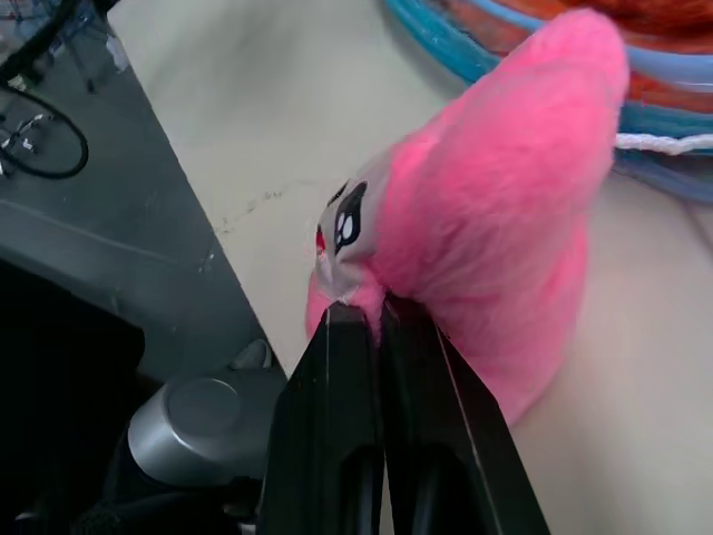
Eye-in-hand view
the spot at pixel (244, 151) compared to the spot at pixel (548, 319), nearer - The spot at pixel (548, 319).
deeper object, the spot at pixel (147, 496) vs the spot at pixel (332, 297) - The spot at pixel (147, 496).
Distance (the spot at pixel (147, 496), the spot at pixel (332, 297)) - 0.288m.
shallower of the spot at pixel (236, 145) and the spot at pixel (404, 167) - The spot at pixel (404, 167).
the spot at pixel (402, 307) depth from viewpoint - 0.077m.
